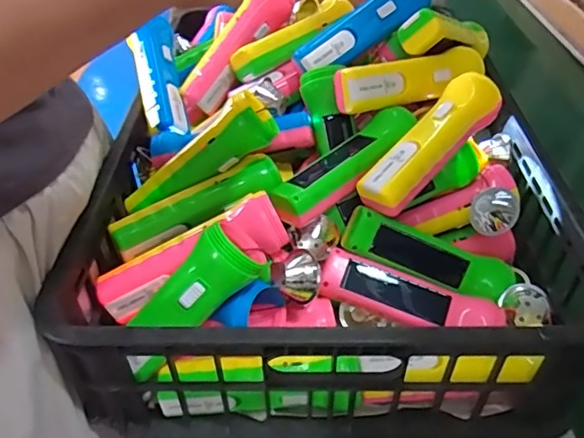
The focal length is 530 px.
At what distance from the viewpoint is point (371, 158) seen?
0.469 metres

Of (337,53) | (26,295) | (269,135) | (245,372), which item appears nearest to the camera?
(26,295)

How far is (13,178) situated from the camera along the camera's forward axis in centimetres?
32.5

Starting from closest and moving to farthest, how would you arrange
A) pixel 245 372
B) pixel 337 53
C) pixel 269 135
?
pixel 245 372, pixel 269 135, pixel 337 53

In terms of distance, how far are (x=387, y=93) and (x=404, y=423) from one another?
0.290m

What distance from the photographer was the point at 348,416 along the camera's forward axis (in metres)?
0.416

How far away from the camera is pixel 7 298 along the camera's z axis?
33.9cm

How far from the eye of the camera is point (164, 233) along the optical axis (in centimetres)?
44.0

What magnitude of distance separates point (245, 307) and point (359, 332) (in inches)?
4.11

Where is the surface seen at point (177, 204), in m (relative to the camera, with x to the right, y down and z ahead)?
(-0.098, -0.012, 0.452)

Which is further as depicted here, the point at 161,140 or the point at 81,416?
the point at 161,140

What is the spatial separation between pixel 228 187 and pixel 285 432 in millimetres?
211

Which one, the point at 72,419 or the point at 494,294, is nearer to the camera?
the point at 72,419

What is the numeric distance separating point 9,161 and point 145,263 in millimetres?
136

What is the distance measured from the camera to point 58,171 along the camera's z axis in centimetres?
35.9

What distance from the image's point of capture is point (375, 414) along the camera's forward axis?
16.59 inches

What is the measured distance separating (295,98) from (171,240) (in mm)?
211

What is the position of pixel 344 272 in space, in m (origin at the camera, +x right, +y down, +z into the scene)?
(0.045, 0.046, 0.450)

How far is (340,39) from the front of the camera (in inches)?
20.36

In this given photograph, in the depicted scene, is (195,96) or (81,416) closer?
(81,416)

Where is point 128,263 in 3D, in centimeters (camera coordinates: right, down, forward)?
(-13.3, 3.6, 42.8)

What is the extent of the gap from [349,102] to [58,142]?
254 millimetres

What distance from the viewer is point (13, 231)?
334 mm
